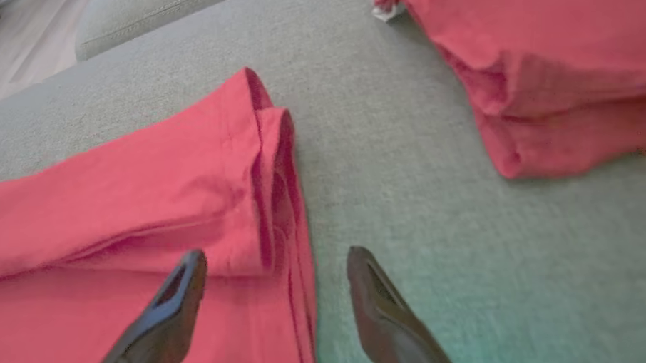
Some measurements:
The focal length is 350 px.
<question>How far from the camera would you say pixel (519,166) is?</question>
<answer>5.1 inches</answer>
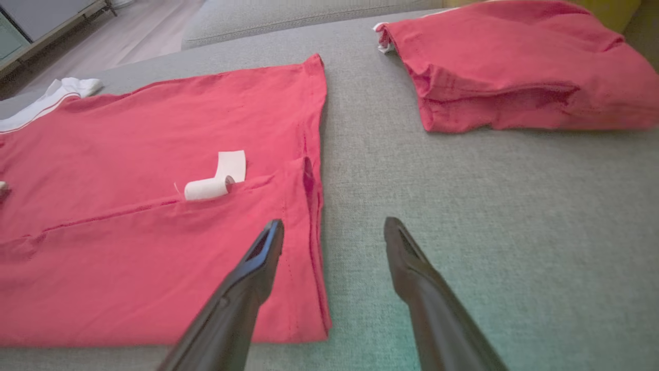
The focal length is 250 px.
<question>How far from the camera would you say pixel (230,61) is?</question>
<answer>11.1 inches</answer>
